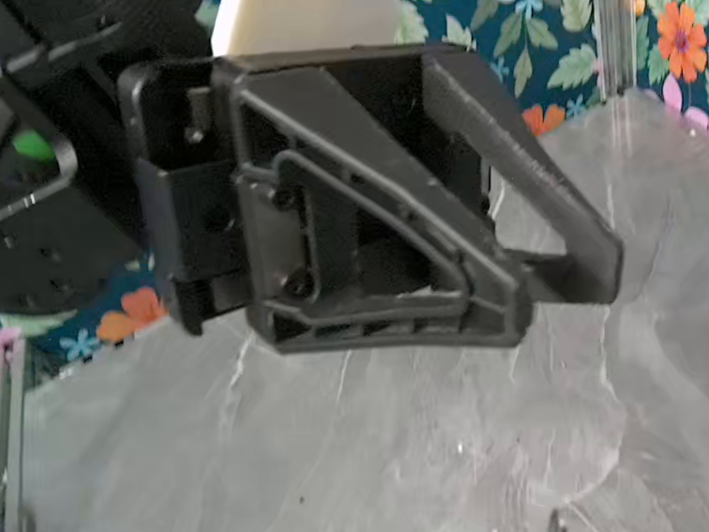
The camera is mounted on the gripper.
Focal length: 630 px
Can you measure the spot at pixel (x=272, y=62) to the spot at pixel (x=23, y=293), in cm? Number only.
13.2
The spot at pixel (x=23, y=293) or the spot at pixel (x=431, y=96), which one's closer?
spot at pixel (x=431, y=96)
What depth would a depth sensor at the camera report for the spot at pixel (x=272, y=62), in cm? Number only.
16.5
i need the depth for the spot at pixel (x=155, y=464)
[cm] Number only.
57.5
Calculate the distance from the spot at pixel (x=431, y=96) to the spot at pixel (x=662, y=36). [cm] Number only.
66.0
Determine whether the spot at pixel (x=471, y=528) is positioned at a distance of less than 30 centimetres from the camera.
no
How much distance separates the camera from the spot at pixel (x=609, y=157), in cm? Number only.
66.5
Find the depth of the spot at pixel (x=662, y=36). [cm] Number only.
69.0
